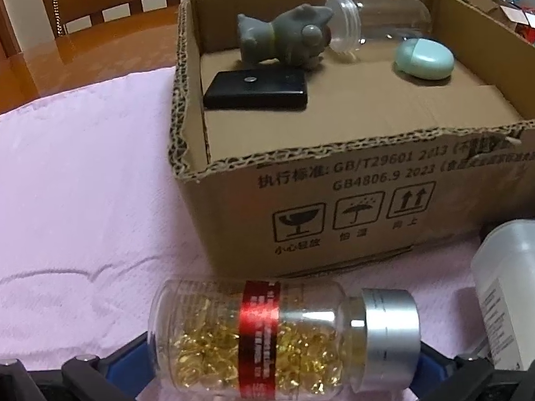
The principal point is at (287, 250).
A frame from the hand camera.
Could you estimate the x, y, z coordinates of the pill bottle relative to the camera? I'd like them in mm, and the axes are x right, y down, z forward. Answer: (1, 28, 110)
